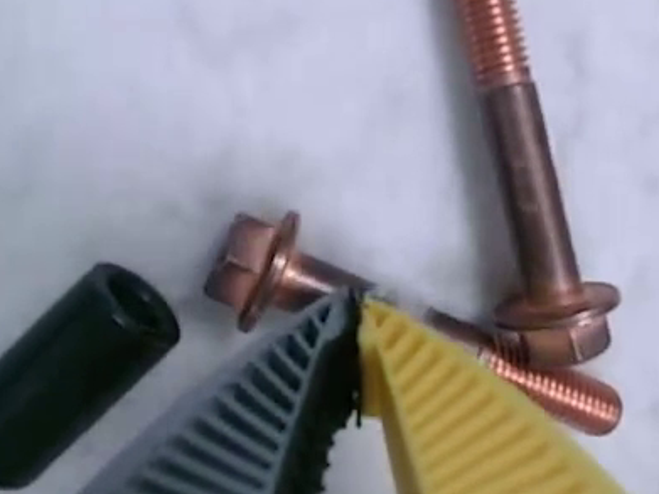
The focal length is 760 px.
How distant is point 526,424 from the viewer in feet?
0.31

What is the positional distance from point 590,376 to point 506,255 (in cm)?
2.6

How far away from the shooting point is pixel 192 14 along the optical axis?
12.1 centimetres

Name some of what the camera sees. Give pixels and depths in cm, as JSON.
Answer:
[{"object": "held bolt", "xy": [262, 268], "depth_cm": 12.5}]

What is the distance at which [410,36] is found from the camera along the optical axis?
12.1 centimetres

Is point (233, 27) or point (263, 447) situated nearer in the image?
point (263, 447)

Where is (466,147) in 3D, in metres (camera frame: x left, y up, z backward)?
(-0.023, 0.017, -0.125)

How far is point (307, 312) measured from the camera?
0.12 meters

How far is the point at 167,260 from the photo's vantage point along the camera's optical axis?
0.13m

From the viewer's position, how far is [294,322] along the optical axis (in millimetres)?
118

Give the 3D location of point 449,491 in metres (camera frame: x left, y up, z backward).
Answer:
(-0.014, -0.028, -0.088)

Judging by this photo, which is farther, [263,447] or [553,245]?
[553,245]

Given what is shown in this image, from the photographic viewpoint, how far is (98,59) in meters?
0.12

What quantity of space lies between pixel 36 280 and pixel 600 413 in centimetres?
9.7

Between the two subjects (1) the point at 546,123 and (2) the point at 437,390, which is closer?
(2) the point at 437,390

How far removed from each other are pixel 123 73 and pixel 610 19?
0.261 feet

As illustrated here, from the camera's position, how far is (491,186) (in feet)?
0.41

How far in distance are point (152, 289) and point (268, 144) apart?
0.03 metres
